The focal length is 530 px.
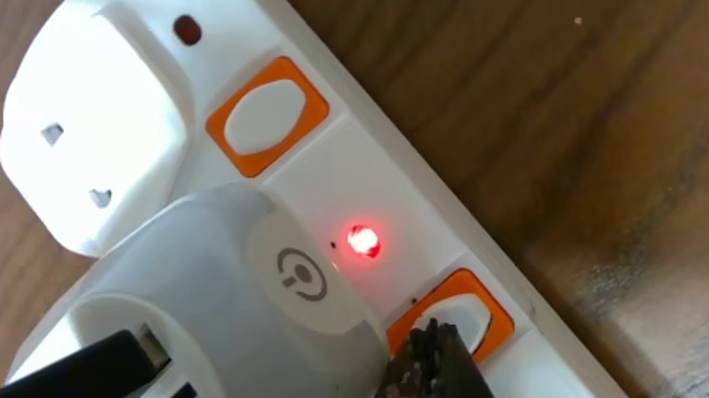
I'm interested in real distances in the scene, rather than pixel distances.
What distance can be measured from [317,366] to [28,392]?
36 mm

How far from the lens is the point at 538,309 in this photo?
0.106 meters

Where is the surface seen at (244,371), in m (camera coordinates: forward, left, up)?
(0.077, 0.015, -0.024)

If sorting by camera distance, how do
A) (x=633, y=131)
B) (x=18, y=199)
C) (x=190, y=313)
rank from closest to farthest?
(x=190, y=313), (x=633, y=131), (x=18, y=199)

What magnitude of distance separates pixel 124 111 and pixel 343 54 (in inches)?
1.88

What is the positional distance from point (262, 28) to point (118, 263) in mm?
52

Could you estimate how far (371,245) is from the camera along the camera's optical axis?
0.105 m

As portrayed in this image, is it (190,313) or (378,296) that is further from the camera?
(378,296)

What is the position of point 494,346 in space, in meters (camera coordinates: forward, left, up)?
(0.100, -0.027, -0.028)

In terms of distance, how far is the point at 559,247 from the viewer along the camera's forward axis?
0.110 m

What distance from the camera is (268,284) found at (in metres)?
0.079

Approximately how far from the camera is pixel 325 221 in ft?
0.348

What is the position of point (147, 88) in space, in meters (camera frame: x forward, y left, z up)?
(0.109, 0.040, 0.022)

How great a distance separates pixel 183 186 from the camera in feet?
0.374

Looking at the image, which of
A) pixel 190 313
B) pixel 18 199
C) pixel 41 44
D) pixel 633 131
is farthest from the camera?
pixel 18 199

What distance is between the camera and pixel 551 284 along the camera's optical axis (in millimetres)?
111

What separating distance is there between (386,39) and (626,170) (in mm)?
58

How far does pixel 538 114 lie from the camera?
107 mm

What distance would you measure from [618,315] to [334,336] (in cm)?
6.3

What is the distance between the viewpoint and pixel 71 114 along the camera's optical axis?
0.118 m

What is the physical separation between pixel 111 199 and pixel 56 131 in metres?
0.020

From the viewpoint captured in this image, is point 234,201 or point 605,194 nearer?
point 234,201
